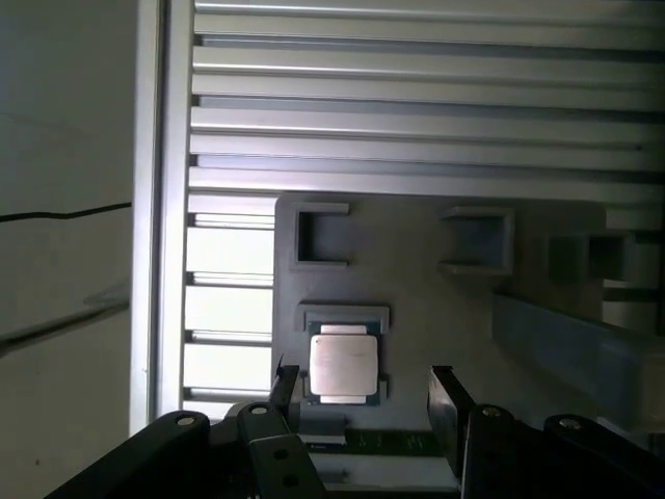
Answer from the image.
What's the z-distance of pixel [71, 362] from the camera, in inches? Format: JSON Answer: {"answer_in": 44.0}
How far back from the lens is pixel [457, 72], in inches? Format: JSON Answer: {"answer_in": 10.6}
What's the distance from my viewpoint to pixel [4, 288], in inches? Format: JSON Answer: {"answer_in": 44.1}
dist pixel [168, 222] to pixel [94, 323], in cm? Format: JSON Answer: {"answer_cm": 102.0}
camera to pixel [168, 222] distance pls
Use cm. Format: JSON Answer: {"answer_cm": 27.5}
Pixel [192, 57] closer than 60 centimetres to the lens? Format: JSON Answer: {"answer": true}
